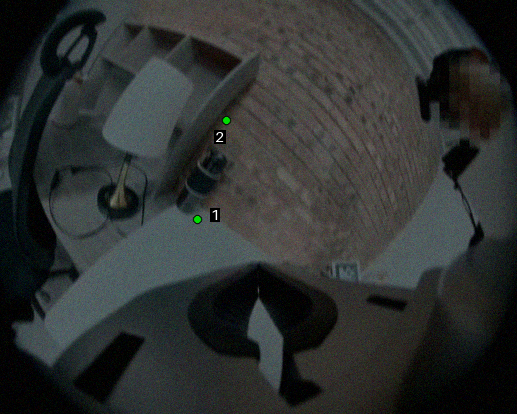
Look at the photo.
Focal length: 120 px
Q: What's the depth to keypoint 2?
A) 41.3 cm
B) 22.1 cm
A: A) 41.3 cm
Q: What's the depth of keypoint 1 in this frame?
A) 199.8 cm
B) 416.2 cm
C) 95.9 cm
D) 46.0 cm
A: D) 46.0 cm
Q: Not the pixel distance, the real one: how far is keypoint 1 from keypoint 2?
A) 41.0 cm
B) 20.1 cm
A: A) 41.0 cm
